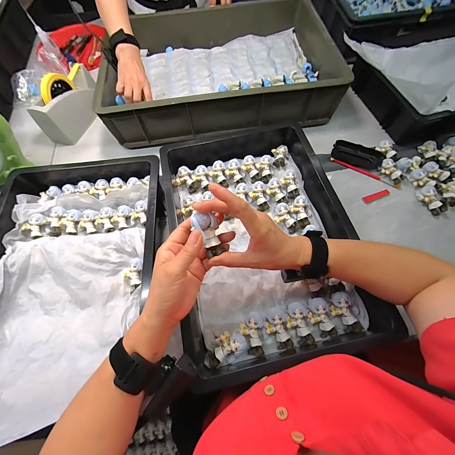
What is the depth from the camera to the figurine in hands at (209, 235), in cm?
28.5
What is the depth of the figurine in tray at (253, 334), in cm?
35.8
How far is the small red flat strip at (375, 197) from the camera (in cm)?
49.6
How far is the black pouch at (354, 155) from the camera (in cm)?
54.0
